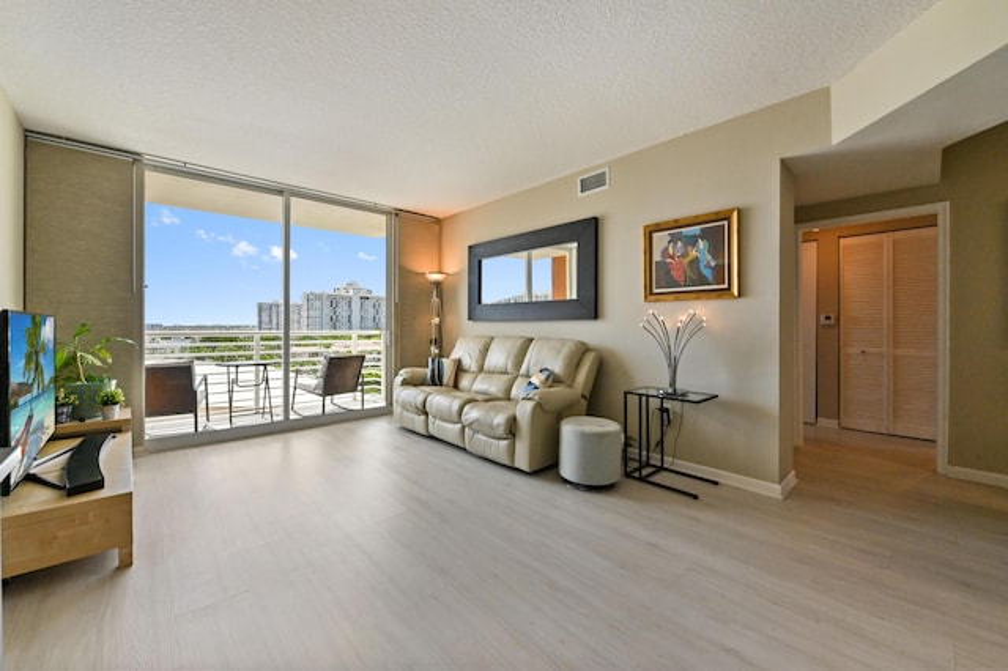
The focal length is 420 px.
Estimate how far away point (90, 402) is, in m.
2.92
